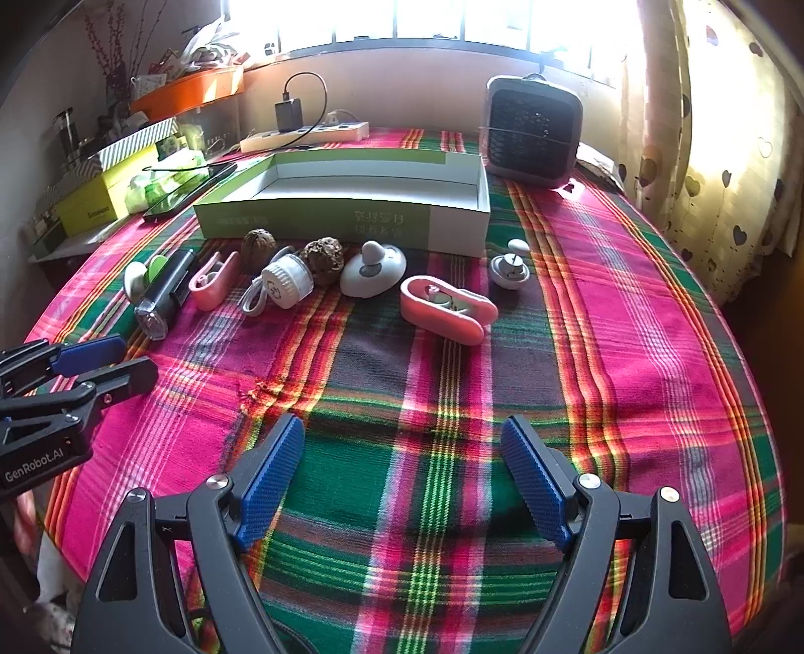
**Before I do anything, I need to know how wide the walnut located at (322, 255) is. Roughly is fine.**
It's about 2 centimetres across.

**What's the range from the camera to the green-sided box? Roughly is fine.**
Roughly 28 centimetres.

**How long is the pink clip located at (459, 314) please? Roughly is fine.**
Looks like 5 centimetres.

**Who's closer to the camera, the walnut located at (322, 255) or the pink clip located at (459, 314)?**
The pink clip sits closer.

**How much distance separates the camera from the power strip? Roughly is fine.**
Roughly 44 centimetres from the viewpoint.

**Compute the norm of the vector from the green-sided box located at (417, 189) to the pink clip located at (459, 314). Roughly is fine.**
The distance is about 19 centimetres.

